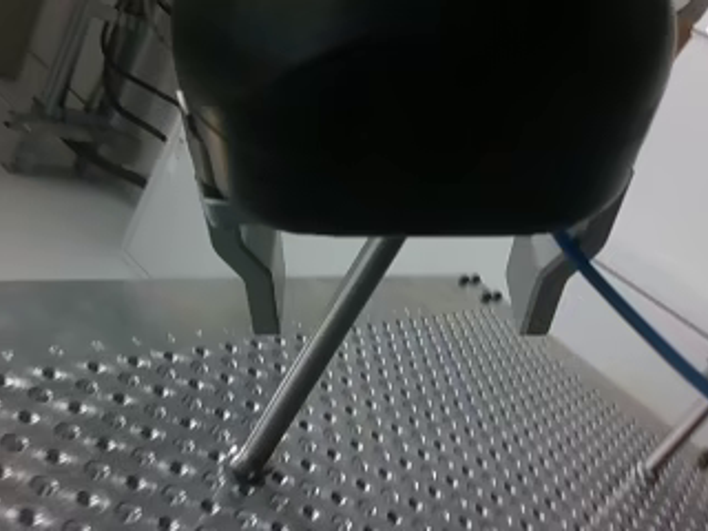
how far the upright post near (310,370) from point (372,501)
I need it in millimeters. About 83 millimeters, straight-line.
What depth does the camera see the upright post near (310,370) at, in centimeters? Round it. Roughly 25 centimeters from the viewpoint.
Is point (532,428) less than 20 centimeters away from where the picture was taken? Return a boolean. false
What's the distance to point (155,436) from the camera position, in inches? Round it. Estimated at 10 inches.
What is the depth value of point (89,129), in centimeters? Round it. 193 centimeters, roughly.
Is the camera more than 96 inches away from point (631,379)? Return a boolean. false
